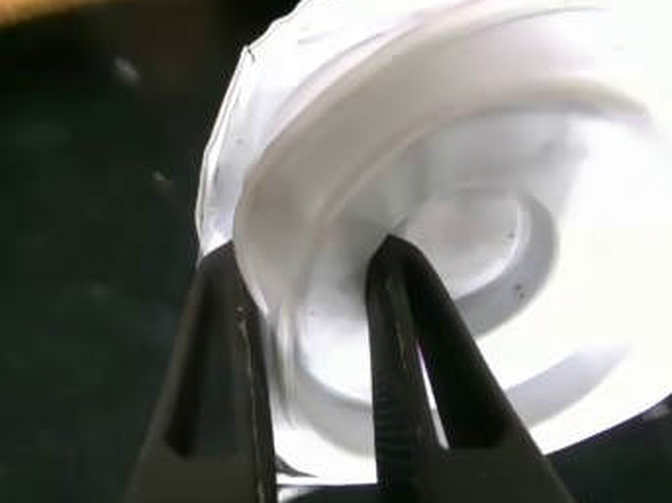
The camera depth at the surface at (608, 460) is 36 cm.
The surface at (608, 460) lies at a distance from the surface at (118, 92) of about 32 cm.
The distance between the camera and the surface at (114, 184) comes out to 22 cm.
The depth of the surface at (118, 92) is 22 cm.
Looking at the surface at (6, 10) and the surface at (71, 306), the one further back is the surface at (71, 306).
